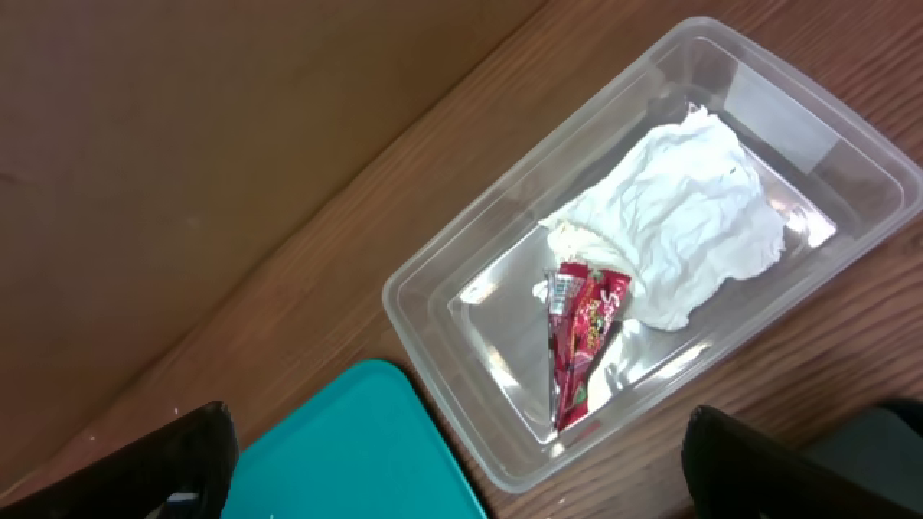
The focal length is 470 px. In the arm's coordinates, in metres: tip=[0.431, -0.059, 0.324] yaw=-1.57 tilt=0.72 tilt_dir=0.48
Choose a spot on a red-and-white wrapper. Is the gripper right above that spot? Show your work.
Red-and-white wrapper: pixel (580, 339)
Going straight down, the gripper lands at: (606, 371)
Gap right in the picture ≈ -0.013 m
Gap up in the picture ≈ 0.025 m
Picture right, in the arm's axes = (cos(yaw), sin(yaw)) = (cos(-1.57), sin(-1.57)) = (0.001, -1.000)
Picture up, in the arm's axes = (-sin(yaw), cos(yaw)) = (1.000, 0.001)
Move = gap right · picture right + gap up · picture up = -0.013 · (0.001, -1.000) + 0.025 · (1.000, 0.001) = (0.025, 0.013) m
New position = tip + move = (0.431, -0.059) + (0.025, 0.013) = (0.456, -0.046) m
Distance to move = √(0.025² + 0.013²) = 0.028 m
Lined up (within 0.02 m)? 0.028 ≥ 0.02, so no
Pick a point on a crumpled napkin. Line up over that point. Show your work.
Crumpled napkin: pixel (678, 229)
Going straight down, the gripper lands at: (606, 371)
Gap right in the picture ≈ 0.063 m
Gap up in the picture ≈ 0.112 m
Picture right, in the arm's axes = (cos(yaw), sin(yaw)) = (cos(-1.57), sin(-1.57)) = (0.001, -1.000)
Picture up, in the arm's axes = (-sin(yaw), cos(yaw)) = (1.000, 0.001)
Move = gap right · picture right + gap up · picture up = 0.063 · (0.001, -1.000) + 0.112 · (1.000, 0.001) = (0.112, -0.063) m
New position = tip + move = (0.431, -0.059) + (0.112, -0.063) = (0.543, -0.122) m
Distance to move = √(0.112² + (-0.063)²) = 0.129 m
Lined up to begin with (within 0.02 m)? 0.129 ≥ 0.02, so no
